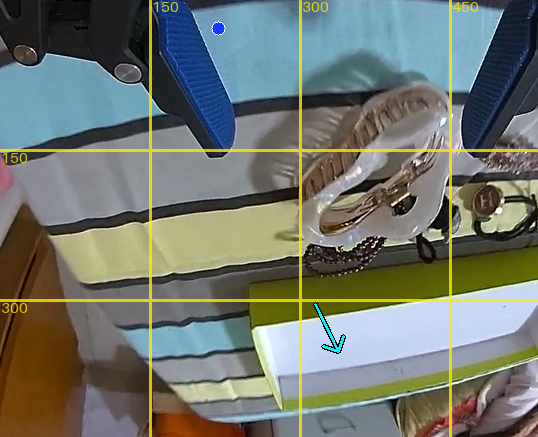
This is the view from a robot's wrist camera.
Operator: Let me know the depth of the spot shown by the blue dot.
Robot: Roughly 14.1 centimetres.
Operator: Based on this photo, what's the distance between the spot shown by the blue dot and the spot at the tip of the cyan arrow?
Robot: Roughly 26.9 centimetres.
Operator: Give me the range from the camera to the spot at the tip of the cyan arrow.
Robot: Roughly 31.5 centimetres.
